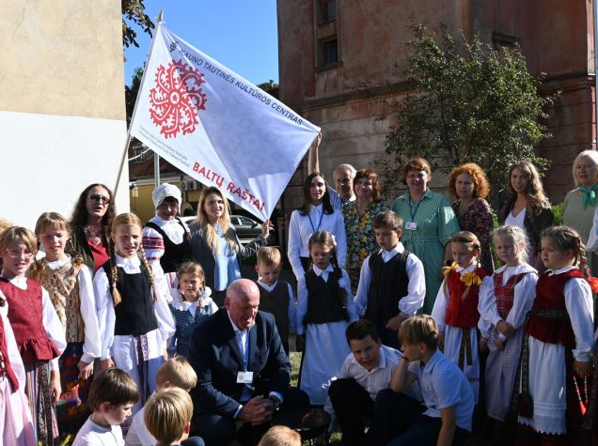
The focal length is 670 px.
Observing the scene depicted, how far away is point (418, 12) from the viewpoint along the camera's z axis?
1699 centimetres

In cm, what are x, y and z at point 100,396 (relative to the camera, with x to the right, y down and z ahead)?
(-98, 86, 326)

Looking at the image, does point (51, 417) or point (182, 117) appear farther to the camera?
point (182, 117)

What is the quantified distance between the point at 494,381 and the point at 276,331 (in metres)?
1.64

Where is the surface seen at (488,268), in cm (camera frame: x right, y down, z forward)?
(163, 39, 592)

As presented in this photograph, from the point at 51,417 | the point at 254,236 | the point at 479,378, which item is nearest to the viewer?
the point at 51,417

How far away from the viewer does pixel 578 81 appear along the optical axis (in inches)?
627

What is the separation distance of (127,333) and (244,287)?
91cm

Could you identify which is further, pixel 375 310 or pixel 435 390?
pixel 375 310

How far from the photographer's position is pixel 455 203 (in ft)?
20.4

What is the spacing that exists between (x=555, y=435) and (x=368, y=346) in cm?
131

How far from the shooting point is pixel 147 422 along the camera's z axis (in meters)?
3.09

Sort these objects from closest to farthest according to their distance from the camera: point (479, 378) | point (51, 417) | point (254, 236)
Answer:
1. point (51, 417)
2. point (479, 378)
3. point (254, 236)

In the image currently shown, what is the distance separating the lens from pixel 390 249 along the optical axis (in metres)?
5.42

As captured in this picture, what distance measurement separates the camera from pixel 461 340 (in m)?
5.14

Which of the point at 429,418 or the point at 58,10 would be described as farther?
the point at 58,10

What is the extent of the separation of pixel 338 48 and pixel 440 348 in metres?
15.2

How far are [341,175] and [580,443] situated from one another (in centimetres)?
304

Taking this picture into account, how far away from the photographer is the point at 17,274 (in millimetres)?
3736

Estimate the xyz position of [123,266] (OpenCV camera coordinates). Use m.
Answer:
(-1.22, 0.30, 4.60)

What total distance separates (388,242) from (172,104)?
2072mm

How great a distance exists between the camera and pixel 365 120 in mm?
18186

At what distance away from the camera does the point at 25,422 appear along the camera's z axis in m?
3.41
